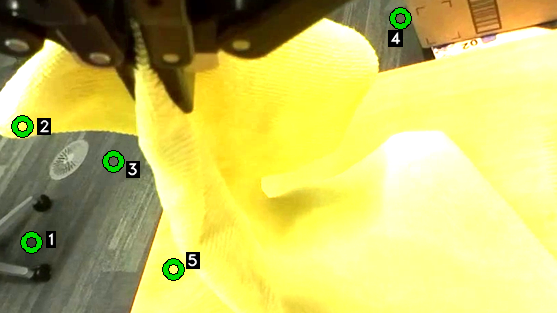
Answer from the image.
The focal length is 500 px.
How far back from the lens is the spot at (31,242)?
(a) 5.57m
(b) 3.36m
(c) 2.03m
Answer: c
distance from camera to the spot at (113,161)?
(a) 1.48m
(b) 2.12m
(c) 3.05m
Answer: b
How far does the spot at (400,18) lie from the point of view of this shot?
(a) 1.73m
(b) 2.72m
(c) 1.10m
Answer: a
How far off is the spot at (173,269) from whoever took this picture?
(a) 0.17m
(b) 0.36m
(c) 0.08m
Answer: b
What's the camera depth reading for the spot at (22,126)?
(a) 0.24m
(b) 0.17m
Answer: b
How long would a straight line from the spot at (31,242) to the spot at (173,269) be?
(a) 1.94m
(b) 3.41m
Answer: a
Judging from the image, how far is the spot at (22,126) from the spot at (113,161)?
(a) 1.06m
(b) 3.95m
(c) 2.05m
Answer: c
